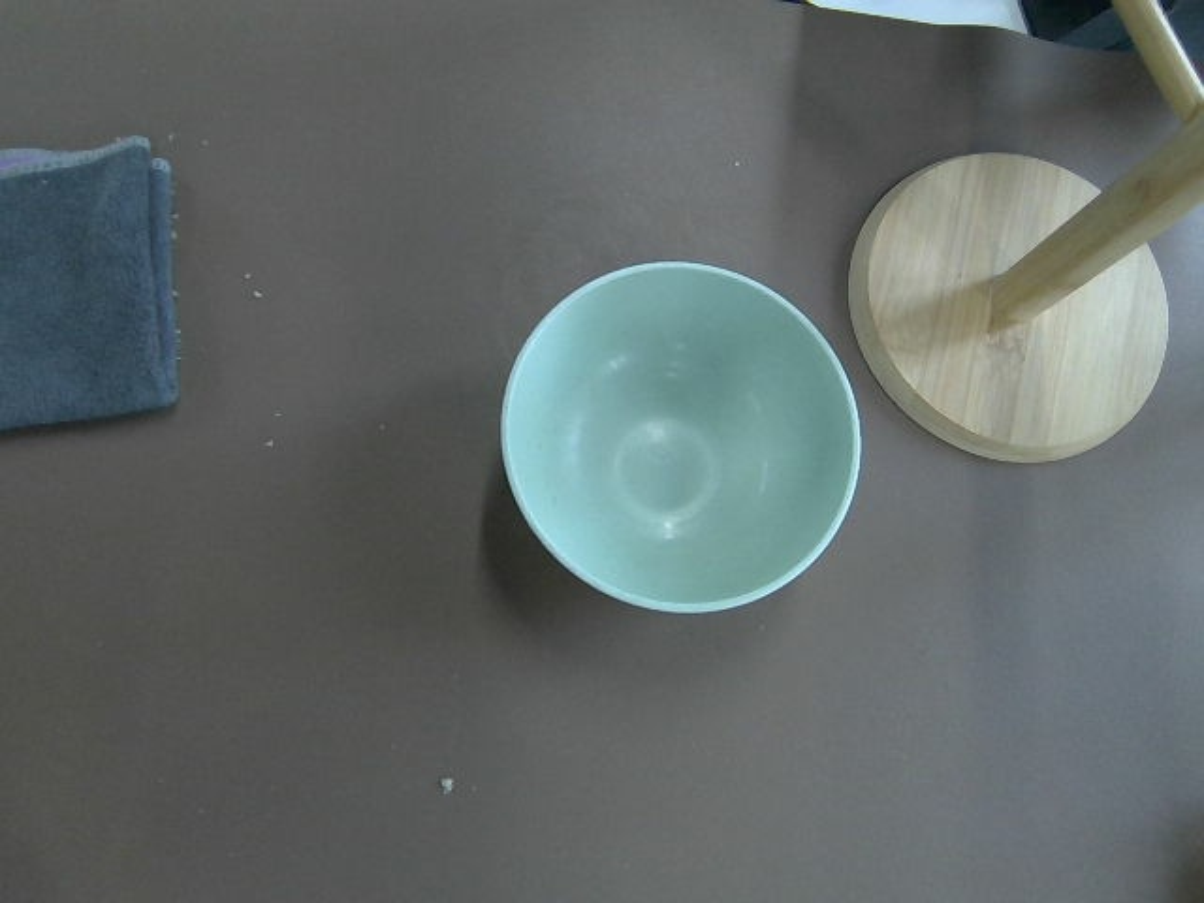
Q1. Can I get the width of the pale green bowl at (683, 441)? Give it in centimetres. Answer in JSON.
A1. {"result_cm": 13.2}

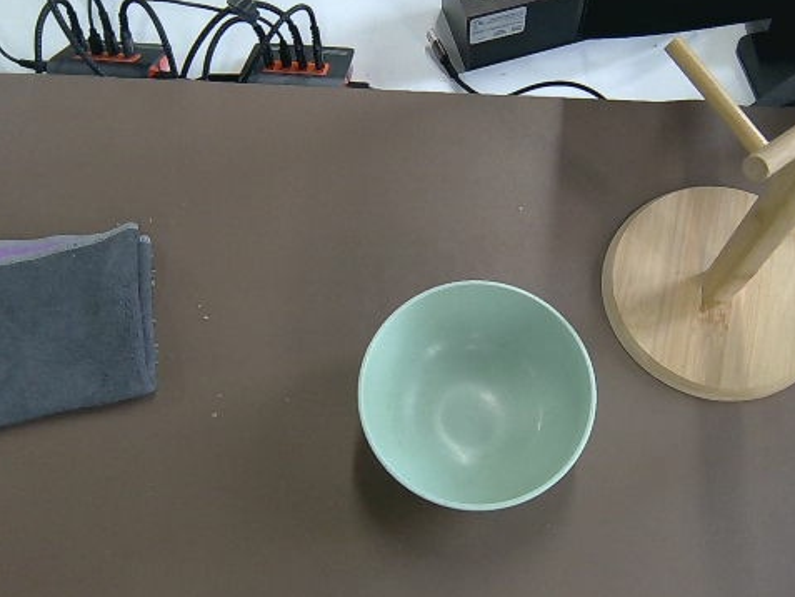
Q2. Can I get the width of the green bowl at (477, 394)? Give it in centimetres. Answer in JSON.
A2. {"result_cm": 13.3}

